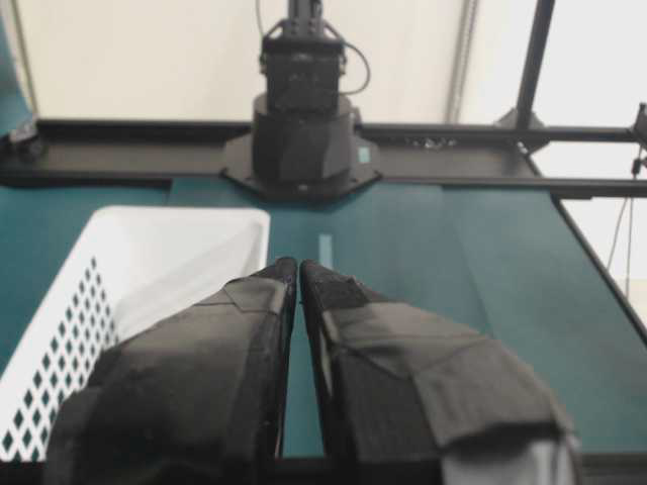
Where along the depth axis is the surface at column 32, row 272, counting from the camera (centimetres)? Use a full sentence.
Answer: In camera coordinates, the surface at column 32, row 272 has a depth of 62.4 cm.
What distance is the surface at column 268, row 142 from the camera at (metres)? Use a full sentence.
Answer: The distance from the camera to the surface at column 268, row 142 is 0.764 m.
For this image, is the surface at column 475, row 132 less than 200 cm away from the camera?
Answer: Yes
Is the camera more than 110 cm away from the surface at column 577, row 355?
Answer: No
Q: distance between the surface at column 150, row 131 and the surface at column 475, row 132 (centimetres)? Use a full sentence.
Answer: From the surface at column 150, row 131 to the surface at column 475, row 132 it is 47.0 cm.
